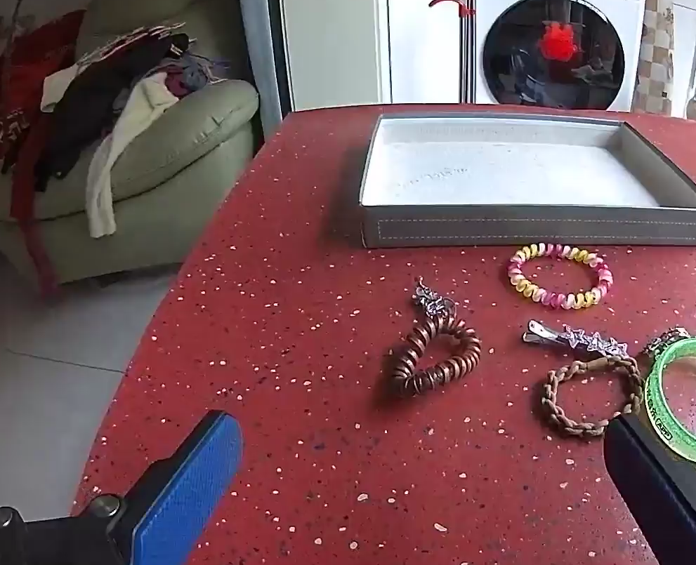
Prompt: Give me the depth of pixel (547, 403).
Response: I'd say 19 centimetres.

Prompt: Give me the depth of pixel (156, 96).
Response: I'd say 102 centimetres.

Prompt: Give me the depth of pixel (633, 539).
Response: I'd say 13 centimetres.

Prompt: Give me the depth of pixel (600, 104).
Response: I'd say 122 centimetres.

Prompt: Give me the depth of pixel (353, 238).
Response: I'd say 33 centimetres.

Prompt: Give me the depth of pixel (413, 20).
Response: I'd say 123 centimetres.

